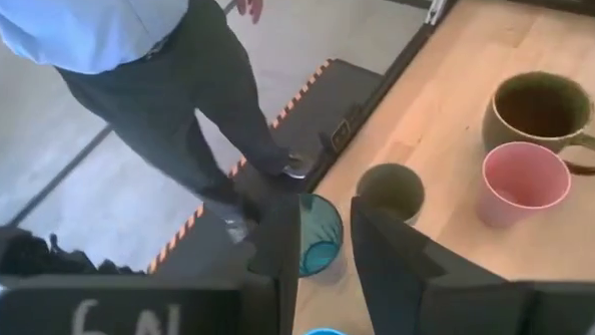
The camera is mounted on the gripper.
Is the surface at column 318, row 82 farther from the camera than the surface at column 526, row 325? True or false?
=> True.
Give me the depth of the surface at column 103, row 234. Answer in m.
=> Approximately 1.54 m.
How far away does the surface at column 5, row 265 sit from the point where this was shot (m)?
=> Approximately 0.43 m.
